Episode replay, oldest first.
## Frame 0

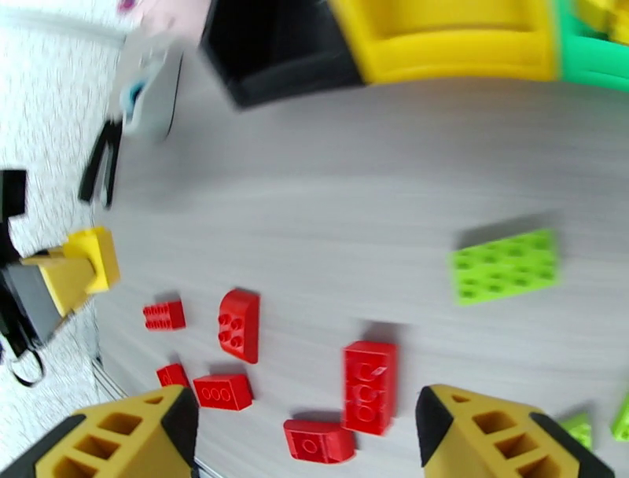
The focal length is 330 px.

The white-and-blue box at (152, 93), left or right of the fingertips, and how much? It's 19.4 cm to the left.
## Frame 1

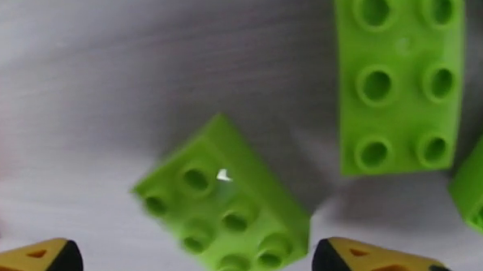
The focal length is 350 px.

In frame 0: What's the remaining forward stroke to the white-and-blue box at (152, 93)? 32.1 cm ahead.
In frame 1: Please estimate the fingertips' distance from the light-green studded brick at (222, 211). About 1.7 cm straight-line.
